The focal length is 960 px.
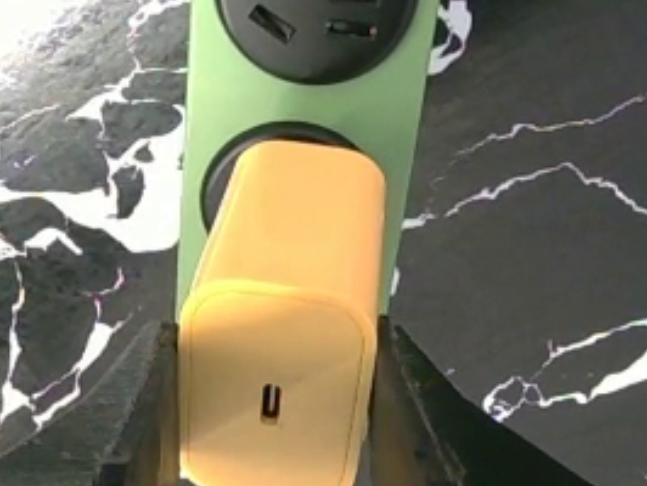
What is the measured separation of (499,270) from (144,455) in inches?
6.05

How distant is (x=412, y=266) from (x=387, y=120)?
0.058m

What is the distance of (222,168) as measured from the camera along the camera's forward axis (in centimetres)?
18.7

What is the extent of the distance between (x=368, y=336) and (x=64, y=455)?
4.7 cm

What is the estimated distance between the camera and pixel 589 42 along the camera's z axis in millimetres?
204

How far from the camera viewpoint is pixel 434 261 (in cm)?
23.1

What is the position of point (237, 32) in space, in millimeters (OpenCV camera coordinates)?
(-16, -39, 174)

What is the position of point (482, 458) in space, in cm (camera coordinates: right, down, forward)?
(1.5, 2.0, 9.2)

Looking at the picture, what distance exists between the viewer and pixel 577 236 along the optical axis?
0.743 feet

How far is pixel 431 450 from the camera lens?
93 mm

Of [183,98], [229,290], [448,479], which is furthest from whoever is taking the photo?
[183,98]

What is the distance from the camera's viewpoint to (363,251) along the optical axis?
0.137m

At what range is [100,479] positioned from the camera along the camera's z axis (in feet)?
0.278

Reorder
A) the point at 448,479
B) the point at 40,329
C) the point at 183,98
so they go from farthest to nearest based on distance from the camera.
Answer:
the point at 40,329 → the point at 183,98 → the point at 448,479

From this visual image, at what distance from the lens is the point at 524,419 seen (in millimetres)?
253

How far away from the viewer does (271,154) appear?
0.160 metres

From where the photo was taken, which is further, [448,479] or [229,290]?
[229,290]

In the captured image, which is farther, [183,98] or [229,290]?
[183,98]

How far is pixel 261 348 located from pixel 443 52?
0.103m

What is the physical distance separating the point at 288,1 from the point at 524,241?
8.9 centimetres

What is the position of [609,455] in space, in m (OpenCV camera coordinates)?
(0.076, 0.056, 0.257)

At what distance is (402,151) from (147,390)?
9.0cm
